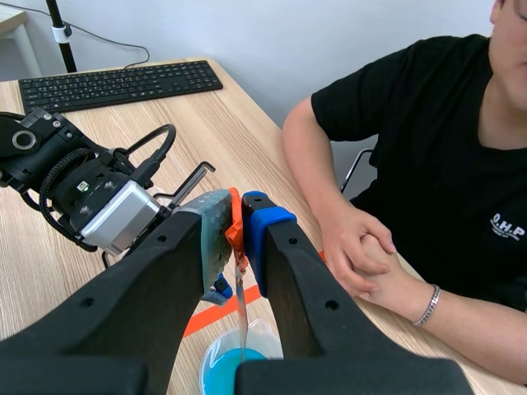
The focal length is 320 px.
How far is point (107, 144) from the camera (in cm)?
60.8
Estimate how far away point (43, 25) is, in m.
0.894
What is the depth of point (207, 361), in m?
0.328
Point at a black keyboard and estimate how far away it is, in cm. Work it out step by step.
Position in the image: (116, 82)
Opposite edges: (21, 98), (216, 75)
Apparent size = sqrt((216 - 21)^2 + (98 - 75)^2) = 196 px
True size ≈ 41.5 cm
Distance from the camera = focal length * true size / apparent size = 320 * 41.5 / 196 = 67.8 cm
